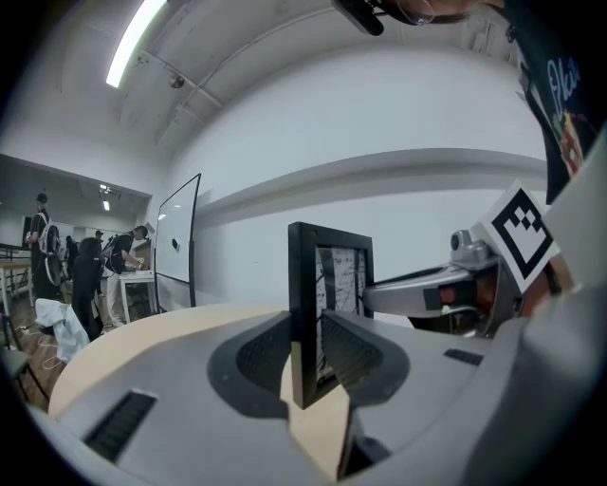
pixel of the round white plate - not in view
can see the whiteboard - true
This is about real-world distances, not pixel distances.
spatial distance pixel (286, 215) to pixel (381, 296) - 84.9 cm
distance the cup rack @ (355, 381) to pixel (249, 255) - not found
